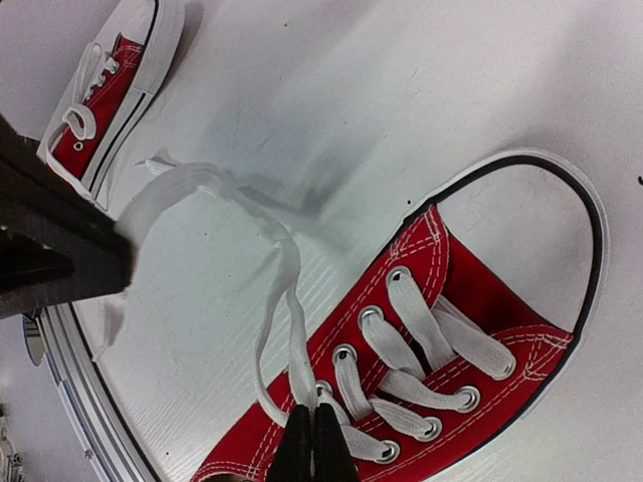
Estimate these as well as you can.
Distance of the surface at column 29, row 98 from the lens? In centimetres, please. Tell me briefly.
It's 36.6 cm away.

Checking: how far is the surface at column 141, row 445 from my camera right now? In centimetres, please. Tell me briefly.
Depth: 23.6 cm.

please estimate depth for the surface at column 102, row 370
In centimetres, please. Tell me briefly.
Close to 26.6 cm.

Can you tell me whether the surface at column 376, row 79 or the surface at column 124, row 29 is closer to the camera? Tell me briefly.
The surface at column 376, row 79.

